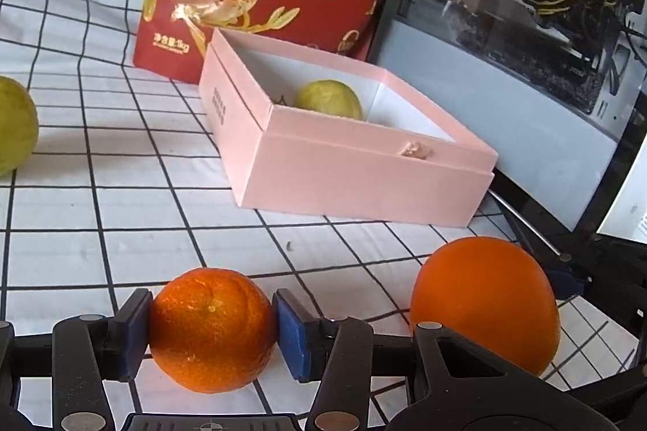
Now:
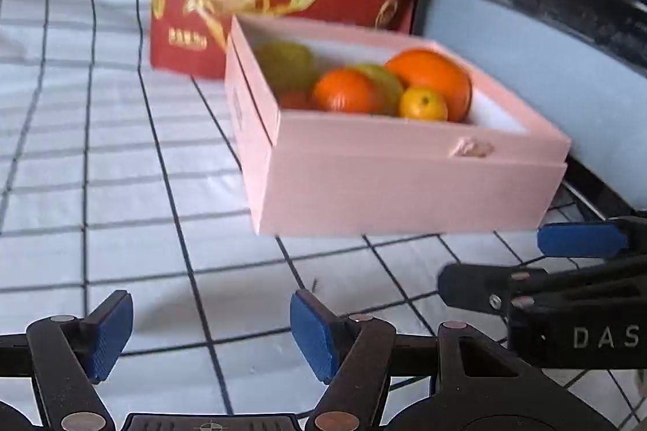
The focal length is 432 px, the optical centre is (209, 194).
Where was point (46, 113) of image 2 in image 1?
[42, 92]
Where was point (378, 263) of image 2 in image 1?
[338, 237]
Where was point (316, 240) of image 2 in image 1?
[287, 215]
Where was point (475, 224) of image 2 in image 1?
[414, 217]
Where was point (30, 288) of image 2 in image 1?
[49, 230]
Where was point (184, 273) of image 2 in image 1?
[183, 228]
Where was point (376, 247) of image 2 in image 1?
[335, 225]
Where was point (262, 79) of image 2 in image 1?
[251, 78]
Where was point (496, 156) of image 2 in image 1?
[435, 159]
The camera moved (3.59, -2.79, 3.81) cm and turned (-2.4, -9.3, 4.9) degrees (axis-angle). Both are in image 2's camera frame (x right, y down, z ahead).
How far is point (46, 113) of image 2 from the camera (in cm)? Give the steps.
Same point in image 1: (42, 92)
Lens distortion: too large to triangulate
Depth by eye ~ 32.3 cm
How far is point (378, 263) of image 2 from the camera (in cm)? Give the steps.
Same point in image 1: (338, 237)
Lens distortion: too large to triangulate
Depth by eye ~ 20.5 cm
